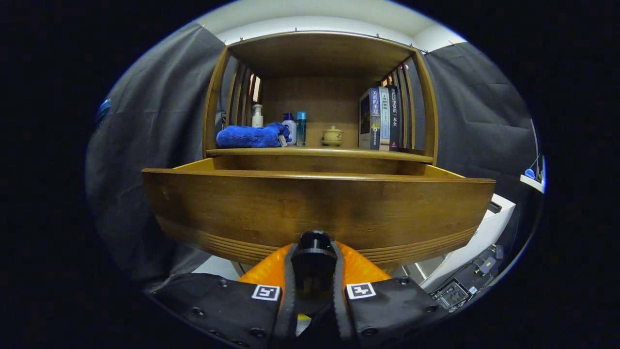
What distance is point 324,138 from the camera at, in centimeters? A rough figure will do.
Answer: 56
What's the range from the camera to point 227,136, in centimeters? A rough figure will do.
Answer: 31
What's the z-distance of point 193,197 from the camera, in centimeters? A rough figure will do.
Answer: 14
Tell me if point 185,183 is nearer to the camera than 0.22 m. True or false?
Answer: True
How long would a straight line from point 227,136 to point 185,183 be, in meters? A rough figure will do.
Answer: 0.21
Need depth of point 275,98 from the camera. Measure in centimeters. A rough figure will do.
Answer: 57
